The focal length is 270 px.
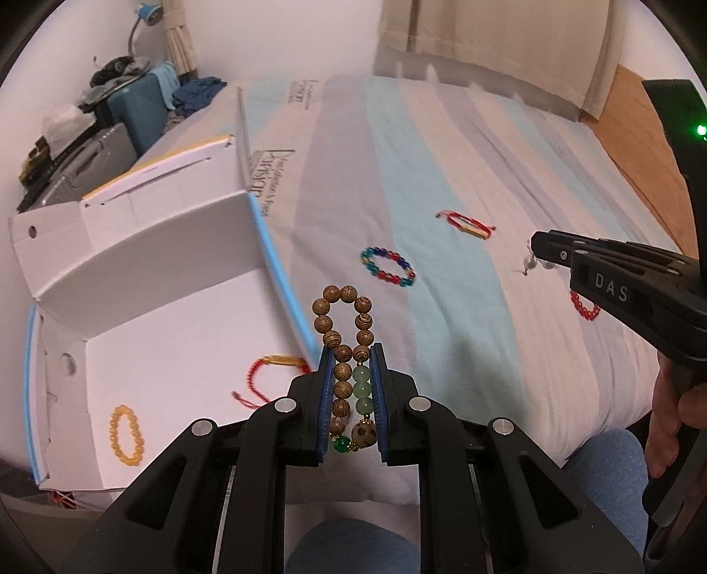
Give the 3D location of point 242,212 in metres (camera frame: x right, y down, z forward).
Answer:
(-0.117, -0.084, 0.267)

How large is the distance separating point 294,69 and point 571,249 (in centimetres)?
128.9

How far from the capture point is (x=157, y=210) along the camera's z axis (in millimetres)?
389

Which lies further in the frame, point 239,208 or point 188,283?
point 188,283

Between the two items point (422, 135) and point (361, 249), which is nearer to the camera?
point (361, 249)

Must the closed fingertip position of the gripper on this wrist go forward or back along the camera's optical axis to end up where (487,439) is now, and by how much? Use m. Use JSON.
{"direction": "back", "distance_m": 0.070}

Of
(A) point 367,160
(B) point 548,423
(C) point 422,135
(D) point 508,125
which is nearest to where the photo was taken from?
(B) point 548,423

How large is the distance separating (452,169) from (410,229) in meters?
0.258

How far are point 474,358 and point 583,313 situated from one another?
239 mm

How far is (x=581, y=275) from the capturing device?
0.088 m

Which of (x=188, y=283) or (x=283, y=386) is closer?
(x=283, y=386)

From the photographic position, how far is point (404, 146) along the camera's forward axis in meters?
0.583

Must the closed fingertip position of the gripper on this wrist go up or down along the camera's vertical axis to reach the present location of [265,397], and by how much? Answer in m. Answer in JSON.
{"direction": "down", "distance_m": 0.076}

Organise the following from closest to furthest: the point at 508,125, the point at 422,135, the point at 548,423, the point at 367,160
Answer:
the point at 548,423
the point at 367,160
the point at 422,135
the point at 508,125

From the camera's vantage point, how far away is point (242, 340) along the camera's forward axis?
288mm

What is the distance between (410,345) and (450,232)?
0.203m

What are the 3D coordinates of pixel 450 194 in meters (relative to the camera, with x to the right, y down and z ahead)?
(0.187, -0.180, 0.468)

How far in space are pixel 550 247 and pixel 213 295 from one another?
35.5 centimetres

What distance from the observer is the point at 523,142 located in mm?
703

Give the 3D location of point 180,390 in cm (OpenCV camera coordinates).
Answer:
(-19.3, 11.3, 24.7)

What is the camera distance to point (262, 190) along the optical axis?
0.455m

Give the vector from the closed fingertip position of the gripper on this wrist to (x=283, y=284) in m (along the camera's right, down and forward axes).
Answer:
(-0.050, -0.039, 0.063)

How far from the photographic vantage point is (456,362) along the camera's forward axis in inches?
11.28

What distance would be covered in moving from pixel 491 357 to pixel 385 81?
1.118 metres

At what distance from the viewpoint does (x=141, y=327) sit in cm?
28.2

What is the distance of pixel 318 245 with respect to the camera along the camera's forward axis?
369 millimetres

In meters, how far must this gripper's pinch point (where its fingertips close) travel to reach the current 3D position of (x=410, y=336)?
0.185
